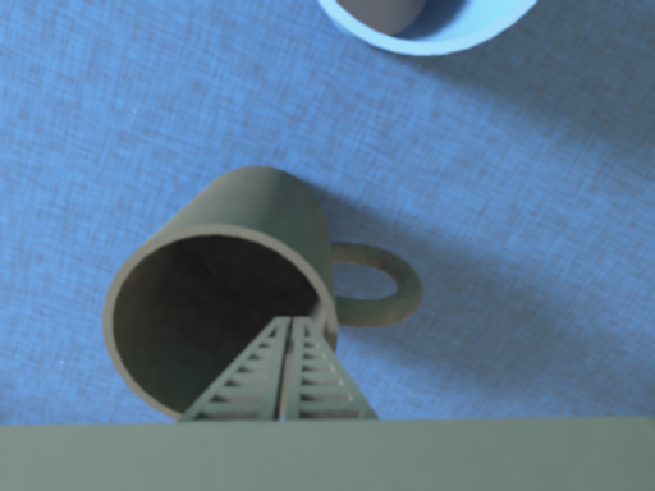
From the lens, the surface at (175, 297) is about 19.4 cm away.
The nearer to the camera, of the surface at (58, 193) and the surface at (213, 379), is the surface at (213, 379).
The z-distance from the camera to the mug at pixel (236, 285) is 24.4 cm.
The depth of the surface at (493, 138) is 22.6 cm.
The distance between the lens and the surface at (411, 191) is 23.4 cm.
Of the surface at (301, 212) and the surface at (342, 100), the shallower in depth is the surface at (301, 212).
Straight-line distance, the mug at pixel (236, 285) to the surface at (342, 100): 11.1 cm.
